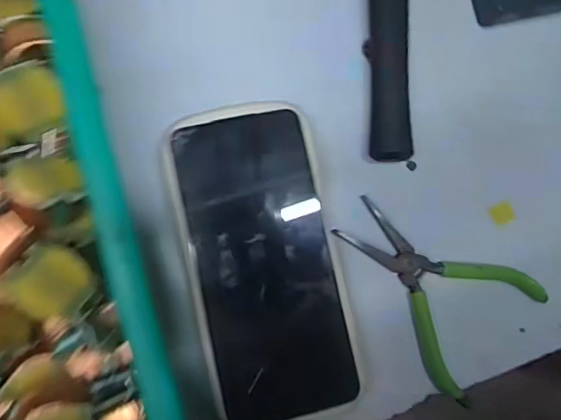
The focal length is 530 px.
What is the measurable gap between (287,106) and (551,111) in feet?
0.68

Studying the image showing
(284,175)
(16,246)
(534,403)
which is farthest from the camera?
(534,403)

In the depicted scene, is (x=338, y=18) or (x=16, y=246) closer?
(x=16, y=246)

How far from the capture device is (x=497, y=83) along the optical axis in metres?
0.39

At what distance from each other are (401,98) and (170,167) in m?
0.13

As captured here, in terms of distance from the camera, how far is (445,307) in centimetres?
33.1

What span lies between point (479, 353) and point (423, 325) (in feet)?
0.19

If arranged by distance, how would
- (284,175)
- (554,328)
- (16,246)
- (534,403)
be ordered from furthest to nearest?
(534,403), (554,328), (284,175), (16,246)

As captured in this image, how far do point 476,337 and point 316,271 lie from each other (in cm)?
12.2

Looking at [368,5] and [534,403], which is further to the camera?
[534,403]

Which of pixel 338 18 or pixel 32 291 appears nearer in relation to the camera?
pixel 32 291

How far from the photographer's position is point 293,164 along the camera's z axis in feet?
0.91

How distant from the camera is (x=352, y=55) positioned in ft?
0.99

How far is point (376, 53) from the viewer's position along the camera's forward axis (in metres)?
0.29

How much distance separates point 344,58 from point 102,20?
0.14 meters

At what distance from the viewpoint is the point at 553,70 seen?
14.35 inches

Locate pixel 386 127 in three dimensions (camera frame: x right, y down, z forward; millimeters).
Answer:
(59, -46, 293)

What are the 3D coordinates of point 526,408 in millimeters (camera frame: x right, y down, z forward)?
(626, 508, 1362)

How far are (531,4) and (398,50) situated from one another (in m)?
0.08

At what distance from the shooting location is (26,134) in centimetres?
21.3

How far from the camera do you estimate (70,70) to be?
207mm

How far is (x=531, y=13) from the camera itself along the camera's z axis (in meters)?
0.31

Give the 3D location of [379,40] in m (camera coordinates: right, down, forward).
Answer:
(0.055, -0.094, 0.293)
